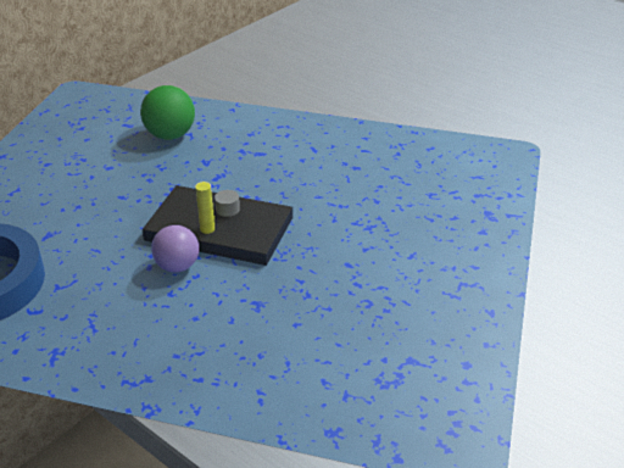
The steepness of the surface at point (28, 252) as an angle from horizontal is 0°.
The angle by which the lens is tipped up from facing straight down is 52°.
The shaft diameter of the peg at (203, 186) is 13 mm.
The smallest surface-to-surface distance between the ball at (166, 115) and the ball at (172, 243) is 169 mm.
